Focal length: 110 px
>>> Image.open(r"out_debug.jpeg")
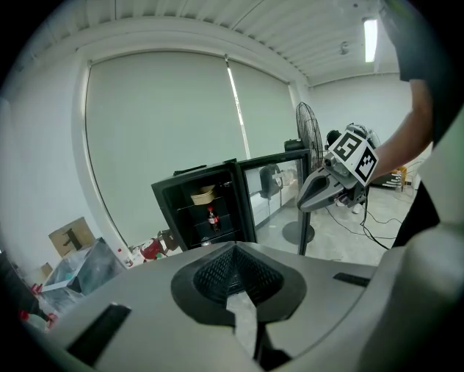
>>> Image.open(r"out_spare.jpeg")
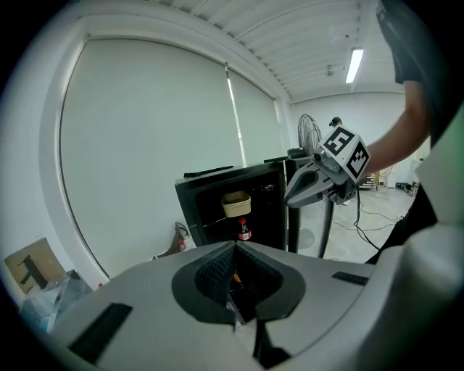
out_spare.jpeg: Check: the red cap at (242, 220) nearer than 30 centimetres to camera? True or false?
False

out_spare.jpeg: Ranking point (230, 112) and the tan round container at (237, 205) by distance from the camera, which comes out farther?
Point (230, 112)

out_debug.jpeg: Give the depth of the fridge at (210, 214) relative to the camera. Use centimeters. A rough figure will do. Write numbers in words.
Sixty-three centimetres

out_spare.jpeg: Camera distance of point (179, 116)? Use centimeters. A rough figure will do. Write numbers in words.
Eighty-seven centimetres

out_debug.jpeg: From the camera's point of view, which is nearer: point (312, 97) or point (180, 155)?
Point (180, 155)

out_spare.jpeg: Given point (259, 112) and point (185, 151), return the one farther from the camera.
Point (259, 112)

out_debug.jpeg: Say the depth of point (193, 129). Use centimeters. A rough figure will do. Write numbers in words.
One hundred fourteen centimetres

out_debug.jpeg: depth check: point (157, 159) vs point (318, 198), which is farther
Point (157, 159)

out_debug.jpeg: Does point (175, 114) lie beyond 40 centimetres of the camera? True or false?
True

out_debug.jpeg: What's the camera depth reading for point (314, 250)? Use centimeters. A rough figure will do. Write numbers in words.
Ninety-three centimetres

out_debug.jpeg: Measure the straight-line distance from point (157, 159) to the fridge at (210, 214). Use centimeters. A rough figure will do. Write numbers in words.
Eighty-five centimetres

